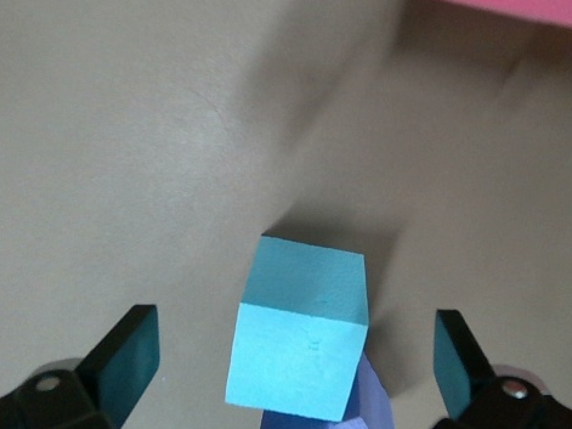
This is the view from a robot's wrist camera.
Quick check: width of the light blue block at (303, 317)? A rough figure will do.
Answer:
58 mm.
How far from the camera would you say the light blue block at (303, 317) is? A rough figure will do.
Answer:
207 mm.
Can u tell how long the light blue block at (303, 317) is
A rough figure will do.
Answer:
82 mm.
